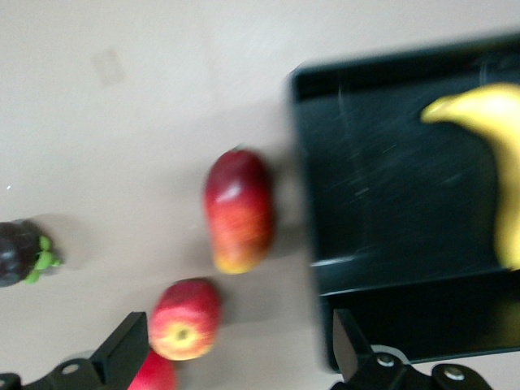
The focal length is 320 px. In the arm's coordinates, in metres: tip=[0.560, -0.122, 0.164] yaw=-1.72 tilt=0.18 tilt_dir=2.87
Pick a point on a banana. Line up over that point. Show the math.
Banana: at (500, 171)
Where the gripper would land: (253, 234)
Offset right in the image ~ 0.247 m
Offset up in the image ~ 0.041 m
Image right, in the arm's axes = (cos(yaw), sin(yaw)) = (cos(-1.72), sin(-1.72)) = (-0.149, -0.989)
Image up, in the arm's axes = (-sin(yaw), cos(yaw)) = (0.989, -0.149)
Move = offset right * image right + offset up * image up = 0.247 * (-0.149, -0.989) + 0.041 * (0.989, -0.149) = (0.004, -0.250) m
Target = tip + move = (0.560, -0.122) + (0.004, -0.250) = (0.564, -0.372) m
Distance to move = sqrt(0.004**2 + (-0.250)**2) = 0.250 m
Already lined up (within 0.02 m)? 0.250 >= 0.02, so no
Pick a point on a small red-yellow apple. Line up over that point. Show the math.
Small red-yellow apple: at (184, 319)
Where the gripper would land: (253, 234)
Offset right in the image ~ -0.066 m
Offset up in the image ~ -0.081 m
Image right, in the arm's axes = (cos(yaw), sin(yaw)) = (cos(-1.72), sin(-1.72)) = (-0.149, -0.989)
Image up, in the arm's axes = (-sin(yaw), cos(yaw)) = (0.989, -0.149)
Move = offset right * image right + offset up * image up = -0.066 * (-0.149, -0.989) + (-0.081) * (0.989, -0.149) = (-0.070, 0.077) m
Target = tip + move = (0.560, -0.122) + (-0.070, 0.077) = (0.490, -0.045) m
Distance to move = sqrt((-0.070)**2 + 0.077**2) = 0.104 m
Already lined up (within 0.02 m)? 0.104 >= 0.02, so no
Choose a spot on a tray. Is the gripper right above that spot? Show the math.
Tray: at (383, 203)
Where the gripper would land: (253, 234)
Offset right in the image ~ 0.131 m
Offset up in the image ~ 0.010 m
Image right, in the arm's axes = (cos(yaw), sin(yaw)) = (cos(-1.72), sin(-1.72)) = (-0.149, -0.989)
Image up, in the arm's axes = (-sin(yaw), cos(yaw)) = (0.989, -0.149)
Move = offset right * image right + offset up * image up = 0.131 * (-0.149, -0.989) + 0.010 * (0.989, -0.149) = (-0.010, -0.131) m
Target = tip + move = (0.560, -0.122) + (-0.010, -0.131) = (0.550, -0.253) m
Distance to move = sqrt((-0.010)**2 + (-0.131)**2) = 0.131 m
Lined up (within 0.02 m)? 0.131 >= 0.02, so no
